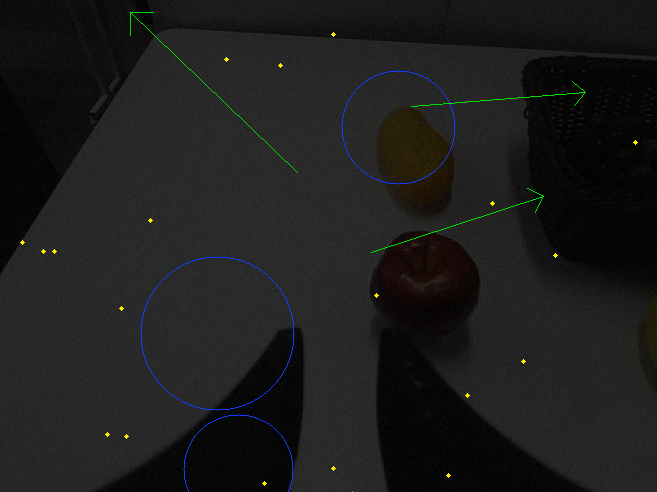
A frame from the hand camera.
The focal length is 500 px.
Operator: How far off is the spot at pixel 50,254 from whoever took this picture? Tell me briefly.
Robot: About 416 mm.
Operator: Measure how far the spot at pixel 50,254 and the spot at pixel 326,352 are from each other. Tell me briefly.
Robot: I get 241 mm.
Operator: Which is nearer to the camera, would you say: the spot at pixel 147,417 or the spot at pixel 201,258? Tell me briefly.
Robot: The spot at pixel 147,417, by the look of it.
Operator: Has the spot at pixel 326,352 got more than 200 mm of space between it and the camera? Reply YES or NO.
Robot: YES.
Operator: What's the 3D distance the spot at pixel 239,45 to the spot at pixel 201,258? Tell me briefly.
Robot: Around 325 mm, point to point.
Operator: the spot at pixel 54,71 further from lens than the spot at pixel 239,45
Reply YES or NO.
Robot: YES.
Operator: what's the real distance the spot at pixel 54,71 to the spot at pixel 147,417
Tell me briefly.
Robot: They're about 1910 mm apart.
